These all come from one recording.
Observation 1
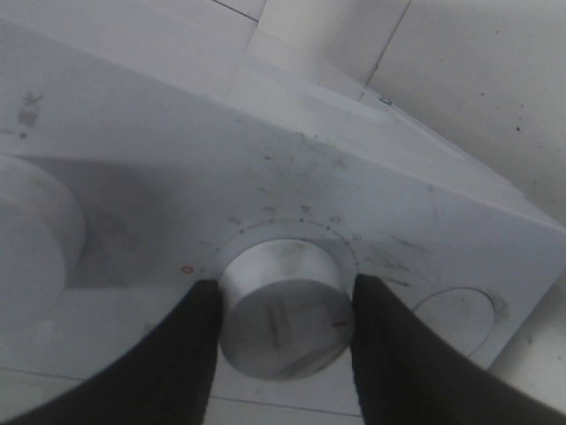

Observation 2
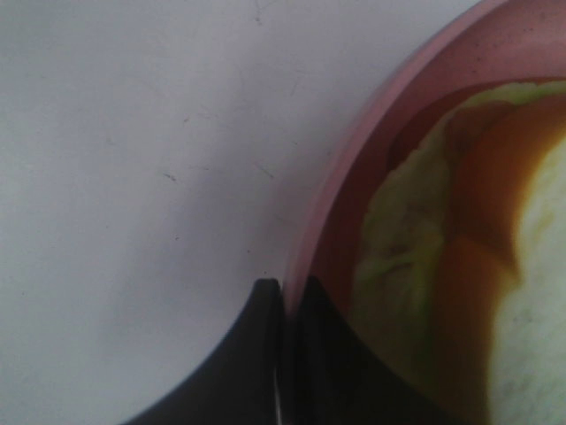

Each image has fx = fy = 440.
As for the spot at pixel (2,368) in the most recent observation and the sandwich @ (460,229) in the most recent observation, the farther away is the spot at pixel (2,368) in the most recent observation.
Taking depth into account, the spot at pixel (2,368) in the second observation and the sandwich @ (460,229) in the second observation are 18.5 cm apart.
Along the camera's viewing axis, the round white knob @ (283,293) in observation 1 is 11.0 cm out.
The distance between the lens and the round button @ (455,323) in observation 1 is 15.2 cm.
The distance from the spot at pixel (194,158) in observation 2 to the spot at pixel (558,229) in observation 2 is 14.1 cm.
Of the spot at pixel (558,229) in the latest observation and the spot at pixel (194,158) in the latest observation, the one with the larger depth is the spot at pixel (194,158) in the latest observation.
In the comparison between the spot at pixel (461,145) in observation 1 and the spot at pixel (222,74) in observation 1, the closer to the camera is the spot at pixel (222,74) in observation 1.
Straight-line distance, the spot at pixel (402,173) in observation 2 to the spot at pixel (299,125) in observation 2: 9.6 cm.
